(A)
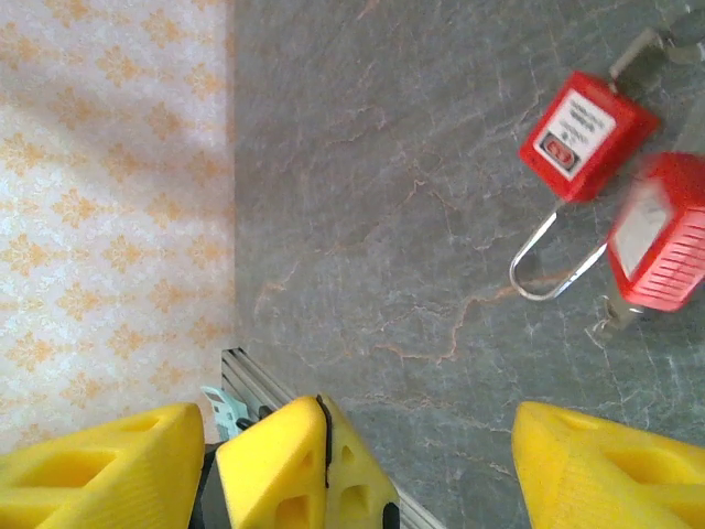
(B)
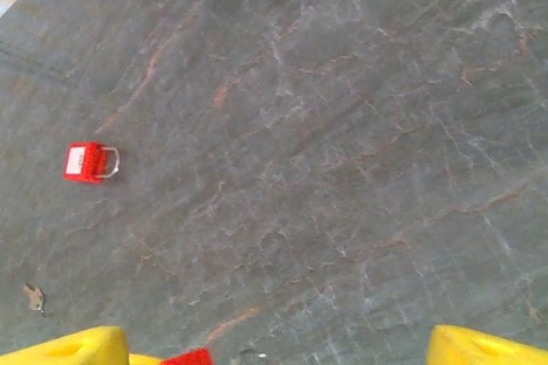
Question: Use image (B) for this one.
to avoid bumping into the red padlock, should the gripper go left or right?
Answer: right

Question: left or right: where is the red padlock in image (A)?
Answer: right

